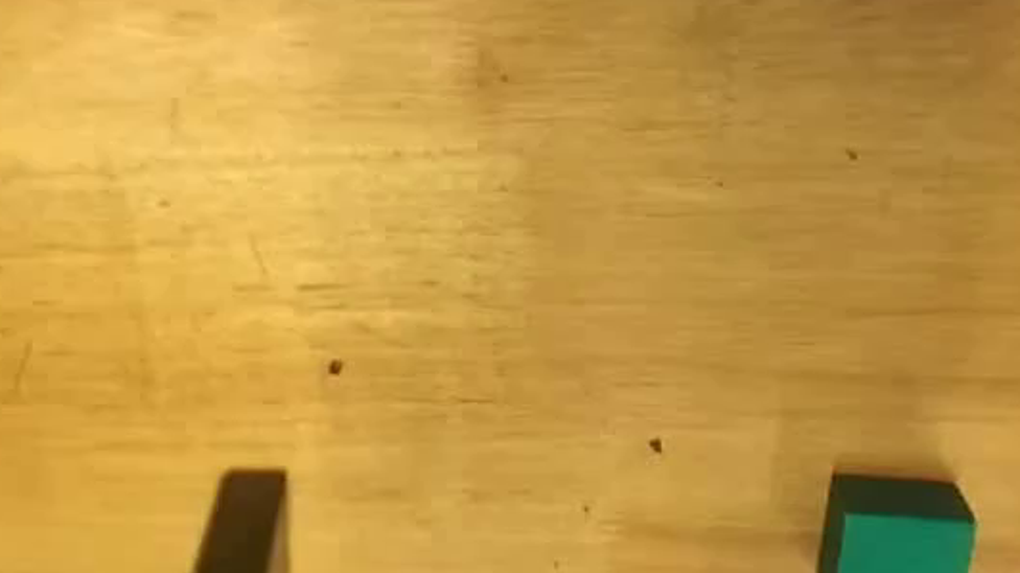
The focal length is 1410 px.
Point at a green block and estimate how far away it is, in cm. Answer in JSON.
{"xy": [900, 522], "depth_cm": 37.1}
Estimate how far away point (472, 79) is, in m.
0.365
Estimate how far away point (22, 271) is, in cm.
39.7
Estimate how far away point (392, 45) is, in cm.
36.5
